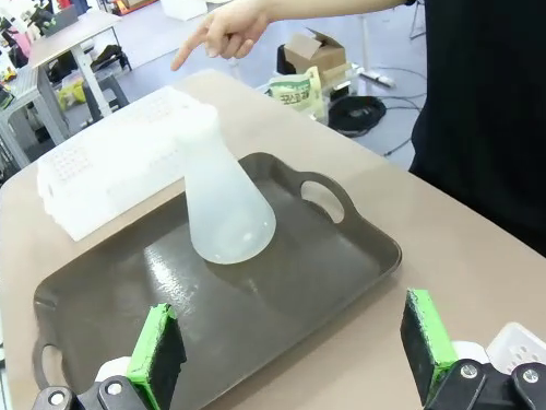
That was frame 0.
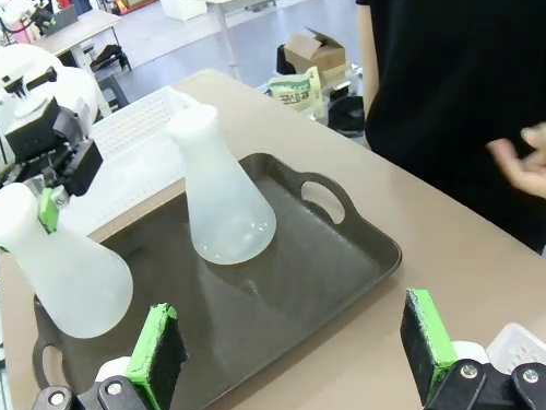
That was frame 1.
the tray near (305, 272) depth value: 43cm
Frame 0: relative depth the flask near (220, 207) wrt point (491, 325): 8cm
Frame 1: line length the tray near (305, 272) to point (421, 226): 15cm
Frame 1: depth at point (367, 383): 33cm
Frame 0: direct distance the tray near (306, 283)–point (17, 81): 264cm
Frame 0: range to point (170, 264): 48cm
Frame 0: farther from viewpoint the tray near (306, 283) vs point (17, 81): Point (17, 81)
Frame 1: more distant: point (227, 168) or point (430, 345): Point (227, 168)
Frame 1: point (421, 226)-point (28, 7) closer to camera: Point (421, 226)
